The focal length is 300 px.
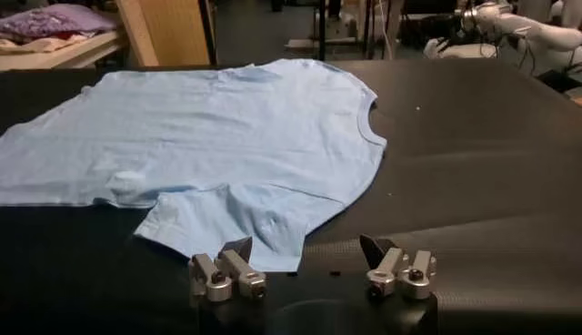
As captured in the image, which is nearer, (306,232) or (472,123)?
(306,232)

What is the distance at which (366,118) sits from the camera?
0.47m

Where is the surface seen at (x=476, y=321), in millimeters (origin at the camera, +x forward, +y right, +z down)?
(223, 138, 112)

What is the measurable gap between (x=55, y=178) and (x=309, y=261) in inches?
13.19

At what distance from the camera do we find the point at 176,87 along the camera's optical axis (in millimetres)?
603

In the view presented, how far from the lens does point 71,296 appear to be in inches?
9.84

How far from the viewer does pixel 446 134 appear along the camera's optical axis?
0.43 m

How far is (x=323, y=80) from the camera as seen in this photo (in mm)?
594

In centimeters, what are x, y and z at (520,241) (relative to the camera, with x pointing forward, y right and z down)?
(27.5, 21.1, 6.4)

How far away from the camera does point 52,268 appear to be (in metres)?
0.27

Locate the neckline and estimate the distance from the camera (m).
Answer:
[368,127], 0.447 m

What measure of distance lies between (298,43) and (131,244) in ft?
12.69

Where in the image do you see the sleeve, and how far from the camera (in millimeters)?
[236,228], 297 millimeters

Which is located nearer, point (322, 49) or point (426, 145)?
point (426, 145)

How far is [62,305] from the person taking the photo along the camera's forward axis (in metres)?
0.24

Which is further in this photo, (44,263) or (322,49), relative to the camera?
(322,49)

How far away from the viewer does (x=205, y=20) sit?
1.45 m

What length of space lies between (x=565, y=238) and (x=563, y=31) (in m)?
1.49

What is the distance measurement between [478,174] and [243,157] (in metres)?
0.29
